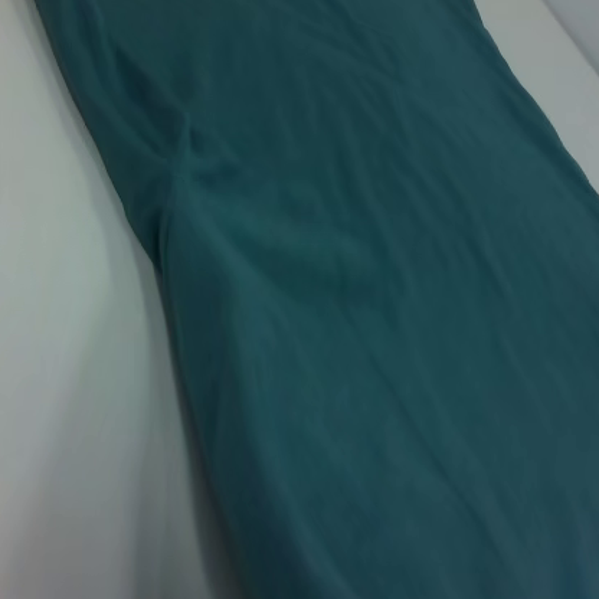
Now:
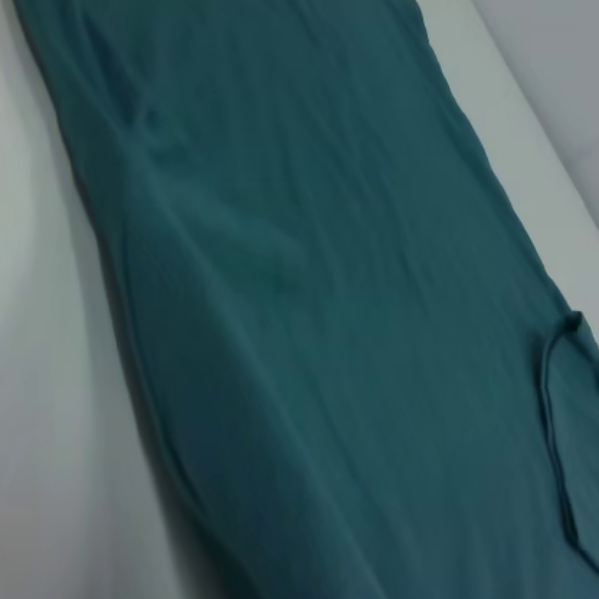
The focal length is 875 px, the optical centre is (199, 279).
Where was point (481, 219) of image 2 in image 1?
[559, 201]
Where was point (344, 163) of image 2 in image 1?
[408, 163]
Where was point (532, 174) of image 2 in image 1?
out of view
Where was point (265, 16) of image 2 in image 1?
[310, 24]
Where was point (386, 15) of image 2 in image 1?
[435, 3]
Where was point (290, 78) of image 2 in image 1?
[342, 84]
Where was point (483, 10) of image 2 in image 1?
out of view
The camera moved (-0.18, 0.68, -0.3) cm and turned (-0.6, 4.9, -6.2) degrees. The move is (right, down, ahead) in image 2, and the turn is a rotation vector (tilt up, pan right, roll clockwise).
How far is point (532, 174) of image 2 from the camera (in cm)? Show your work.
Same point in image 1: out of view, so can't triangulate
Depth ≈ 87.8 cm
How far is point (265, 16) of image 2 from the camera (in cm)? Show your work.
Same point in image 1: (310, 24)
Lens distortion: small
Corrected for the turn = (310, 24) rotated by (0.6, -4.9, 6.2) degrees = (262, 26)
Disparity in y = 26 - 16 = 10 px
Pixels from centre = 26 - 279 = -253 px
Depth = (focal length · move down - pixels from centre · move ahead) / disparity = (875 · 0.68 - (-253) · (-0.3)) / 10 = (595 - 75.9) / 10 = 519.1 / 10 = 51.9 cm
